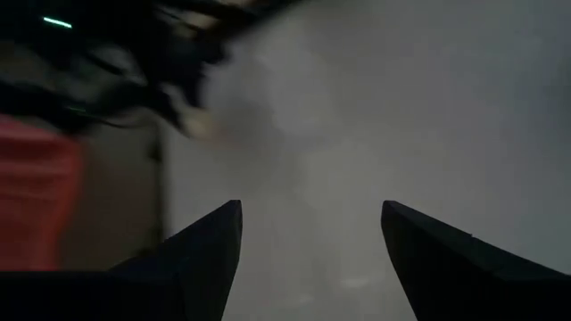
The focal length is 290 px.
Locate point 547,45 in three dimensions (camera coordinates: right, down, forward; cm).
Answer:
(28.4, -12.9, 31.6)

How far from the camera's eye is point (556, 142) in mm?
273

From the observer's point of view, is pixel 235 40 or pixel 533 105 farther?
pixel 235 40

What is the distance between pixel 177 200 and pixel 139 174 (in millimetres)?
112

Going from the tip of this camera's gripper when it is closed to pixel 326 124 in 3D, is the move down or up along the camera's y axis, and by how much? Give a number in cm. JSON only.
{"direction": "up", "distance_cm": 6.9}

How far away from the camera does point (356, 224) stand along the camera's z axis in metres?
0.313

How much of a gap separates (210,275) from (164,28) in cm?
32.8

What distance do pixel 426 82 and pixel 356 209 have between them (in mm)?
180

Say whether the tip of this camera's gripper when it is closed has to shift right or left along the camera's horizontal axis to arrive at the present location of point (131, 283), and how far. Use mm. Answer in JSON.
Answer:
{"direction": "left", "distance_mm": 34}

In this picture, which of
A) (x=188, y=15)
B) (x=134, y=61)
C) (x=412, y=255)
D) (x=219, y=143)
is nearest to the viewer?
(x=412, y=255)

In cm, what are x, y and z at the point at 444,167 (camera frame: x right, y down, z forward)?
(16.4, 0.5, 30.3)

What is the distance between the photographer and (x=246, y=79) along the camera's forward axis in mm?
486

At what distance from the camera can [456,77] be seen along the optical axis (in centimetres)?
34.2

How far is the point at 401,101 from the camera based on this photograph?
356mm

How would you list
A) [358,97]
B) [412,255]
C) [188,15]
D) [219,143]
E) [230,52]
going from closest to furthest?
[412,255]
[358,97]
[219,143]
[230,52]
[188,15]

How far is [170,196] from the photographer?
0.438 metres

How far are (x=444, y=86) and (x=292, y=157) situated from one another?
0.664 feet

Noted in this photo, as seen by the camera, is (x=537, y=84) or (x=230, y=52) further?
(x=230, y=52)

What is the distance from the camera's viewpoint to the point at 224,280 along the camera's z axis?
0.086m

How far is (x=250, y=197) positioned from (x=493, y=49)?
0.345m

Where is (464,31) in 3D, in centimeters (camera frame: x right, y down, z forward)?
(22.2, -16.6, 36.4)

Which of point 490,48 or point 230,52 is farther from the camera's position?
point 230,52

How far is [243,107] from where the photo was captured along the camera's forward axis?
46.1 cm

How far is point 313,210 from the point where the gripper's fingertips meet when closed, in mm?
234

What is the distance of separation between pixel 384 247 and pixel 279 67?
31.7 centimetres

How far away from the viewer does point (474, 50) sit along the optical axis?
34.7 cm

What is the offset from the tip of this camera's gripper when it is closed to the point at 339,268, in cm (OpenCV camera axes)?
(4.2, 9.1, 19.0)
